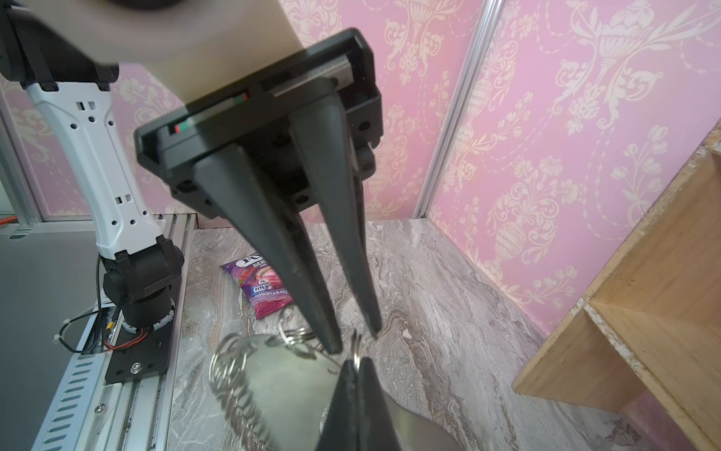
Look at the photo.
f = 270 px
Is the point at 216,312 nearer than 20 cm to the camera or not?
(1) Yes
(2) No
2
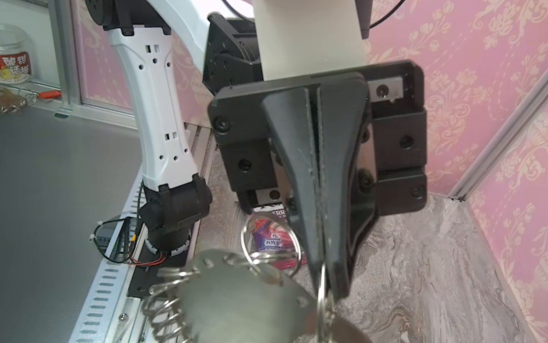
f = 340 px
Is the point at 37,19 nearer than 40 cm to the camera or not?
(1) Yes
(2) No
2
